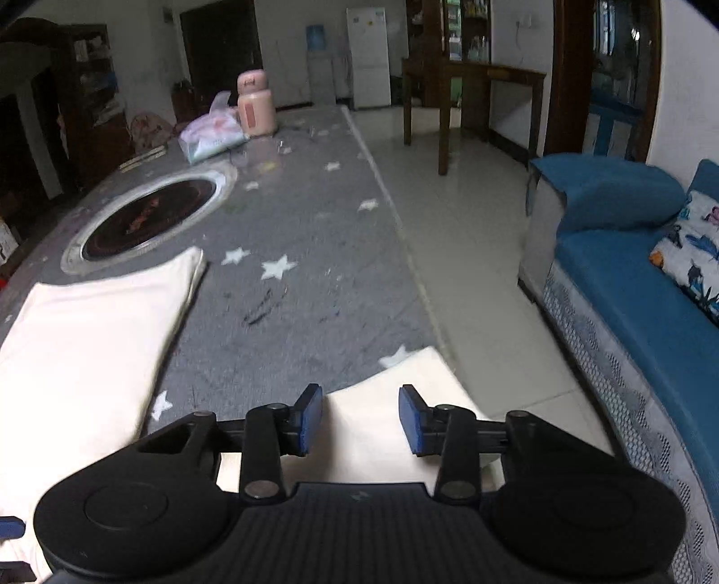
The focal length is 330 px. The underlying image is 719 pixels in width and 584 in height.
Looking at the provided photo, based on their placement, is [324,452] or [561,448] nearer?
[561,448]

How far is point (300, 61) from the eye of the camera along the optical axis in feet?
11.69

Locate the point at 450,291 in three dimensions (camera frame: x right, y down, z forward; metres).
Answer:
(0.342, -0.074, 1.229)

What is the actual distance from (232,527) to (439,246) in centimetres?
148.5

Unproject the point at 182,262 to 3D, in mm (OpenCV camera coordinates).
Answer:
(-157, -43, 266)

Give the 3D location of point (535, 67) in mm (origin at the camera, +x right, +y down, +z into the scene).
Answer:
(1192, -1645, 1564)

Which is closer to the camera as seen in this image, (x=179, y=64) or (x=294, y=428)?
(x=294, y=428)

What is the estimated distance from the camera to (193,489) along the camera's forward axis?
50 mm

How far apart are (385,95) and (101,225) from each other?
13.928ft

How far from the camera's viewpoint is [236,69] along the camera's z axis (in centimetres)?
344.4

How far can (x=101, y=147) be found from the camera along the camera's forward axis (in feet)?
8.15

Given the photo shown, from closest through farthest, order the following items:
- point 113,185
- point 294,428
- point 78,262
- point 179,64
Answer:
point 294,428 < point 78,262 < point 113,185 < point 179,64

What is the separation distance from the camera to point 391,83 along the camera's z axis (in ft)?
12.13

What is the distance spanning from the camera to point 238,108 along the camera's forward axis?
1.944 feet

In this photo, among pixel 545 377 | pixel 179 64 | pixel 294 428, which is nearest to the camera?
pixel 294 428

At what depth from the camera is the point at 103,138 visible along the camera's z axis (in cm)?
247.7

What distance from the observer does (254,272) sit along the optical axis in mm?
269

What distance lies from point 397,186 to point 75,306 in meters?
1.93

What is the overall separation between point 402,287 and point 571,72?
227.2cm

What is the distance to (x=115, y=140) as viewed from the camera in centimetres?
268.3

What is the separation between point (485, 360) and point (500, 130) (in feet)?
7.50

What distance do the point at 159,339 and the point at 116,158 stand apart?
4.06 metres
